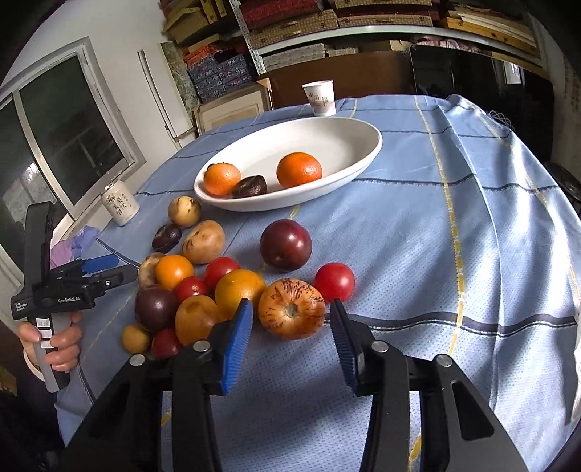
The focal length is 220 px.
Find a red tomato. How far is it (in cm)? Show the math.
Position in the image: (334, 281)
Endpoints: (323, 265), (348, 299)
Size in pixels = √((348 − 323)² + (299 − 265)²) = 42 px
True size ≈ 2.8 cm
Distance from the camera = focal length × true size / size in pixels = 220 × 2.8 / 42 = 14.7 cm
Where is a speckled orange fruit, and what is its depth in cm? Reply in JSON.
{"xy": [292, 308], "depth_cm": 12.6}
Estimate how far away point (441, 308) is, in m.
0.12
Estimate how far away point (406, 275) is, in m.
0.15
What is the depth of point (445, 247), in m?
0.15
